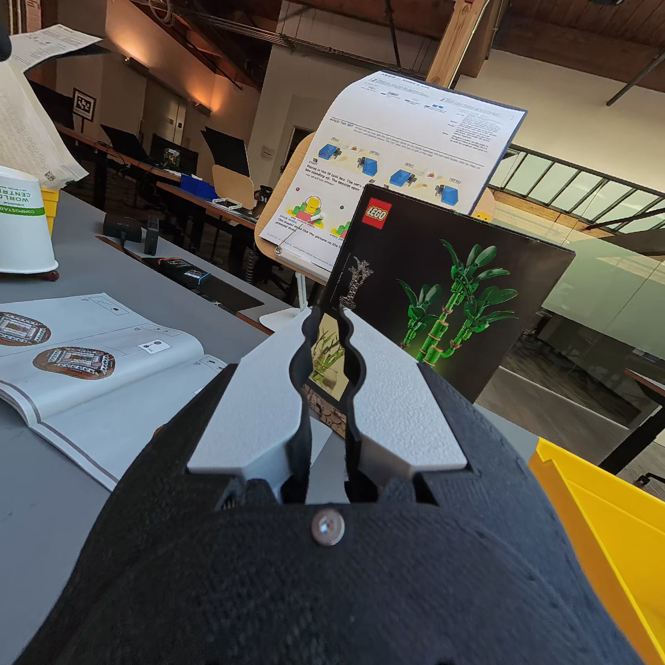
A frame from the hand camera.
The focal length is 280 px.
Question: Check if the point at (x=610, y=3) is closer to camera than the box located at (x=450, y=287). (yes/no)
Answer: No.

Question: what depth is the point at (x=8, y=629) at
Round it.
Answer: 13cm.

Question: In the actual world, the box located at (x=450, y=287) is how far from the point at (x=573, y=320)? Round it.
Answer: 434cm.

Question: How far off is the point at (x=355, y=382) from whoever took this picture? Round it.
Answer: 11cm.

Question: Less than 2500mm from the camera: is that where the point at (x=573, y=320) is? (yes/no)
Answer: No.

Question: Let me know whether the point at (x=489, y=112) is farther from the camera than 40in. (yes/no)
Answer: No.

